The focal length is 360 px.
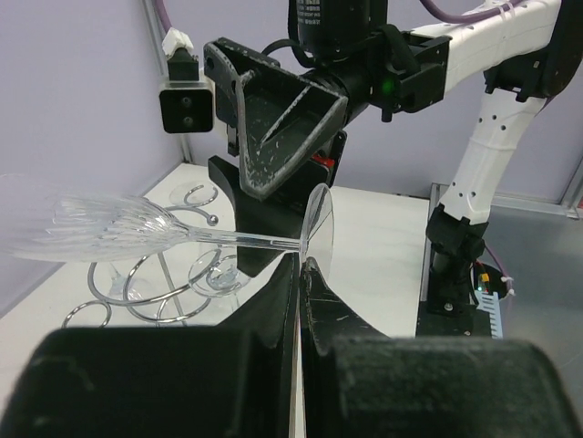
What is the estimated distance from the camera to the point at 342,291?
2.120 feet

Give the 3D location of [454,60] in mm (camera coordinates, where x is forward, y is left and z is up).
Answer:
(331, -148, 149)

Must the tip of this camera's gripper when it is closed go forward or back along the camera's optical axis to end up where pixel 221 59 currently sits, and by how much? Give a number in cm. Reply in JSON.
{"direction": "forward", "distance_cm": 6.4}

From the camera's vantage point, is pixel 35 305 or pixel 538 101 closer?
pixel 538 101

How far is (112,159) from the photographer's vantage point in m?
0.853

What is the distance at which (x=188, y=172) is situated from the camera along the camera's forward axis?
1016mm

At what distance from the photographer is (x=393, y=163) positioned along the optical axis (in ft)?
2.941

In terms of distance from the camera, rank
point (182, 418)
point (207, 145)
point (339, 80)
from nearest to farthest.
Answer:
point (182, 418)
point (339, 80)
point (207, 145)

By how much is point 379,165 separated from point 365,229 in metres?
0.214

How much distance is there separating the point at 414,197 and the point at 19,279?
88.9cm

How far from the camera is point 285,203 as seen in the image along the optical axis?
26.1 cm

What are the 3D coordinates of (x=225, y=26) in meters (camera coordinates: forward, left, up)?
(0.835, 0.167, 0.455)

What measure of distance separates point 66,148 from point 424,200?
2.638 feet

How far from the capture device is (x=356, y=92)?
28.7 centimetres

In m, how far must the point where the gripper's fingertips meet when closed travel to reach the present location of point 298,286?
0.041

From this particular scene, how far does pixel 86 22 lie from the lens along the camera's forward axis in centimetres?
72.7

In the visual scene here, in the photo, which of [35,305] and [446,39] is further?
[35,305]

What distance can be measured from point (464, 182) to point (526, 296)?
0.253 meters

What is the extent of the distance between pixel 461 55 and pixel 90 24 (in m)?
0.752

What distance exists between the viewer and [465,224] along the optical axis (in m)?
0.547

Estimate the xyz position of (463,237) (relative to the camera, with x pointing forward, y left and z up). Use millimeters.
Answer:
(551, -260, -28)

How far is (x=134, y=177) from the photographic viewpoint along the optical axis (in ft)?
3.043

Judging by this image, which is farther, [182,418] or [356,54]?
[356,54]

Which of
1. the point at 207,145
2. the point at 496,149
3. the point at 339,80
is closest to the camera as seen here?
the point at 339,80

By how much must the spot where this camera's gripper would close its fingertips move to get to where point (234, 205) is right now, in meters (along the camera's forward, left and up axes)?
(0.104, 0.045, 0.029)

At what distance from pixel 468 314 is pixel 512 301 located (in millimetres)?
91

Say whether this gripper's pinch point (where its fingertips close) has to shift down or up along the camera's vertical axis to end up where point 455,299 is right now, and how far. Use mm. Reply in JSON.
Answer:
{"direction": "down", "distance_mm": 118}
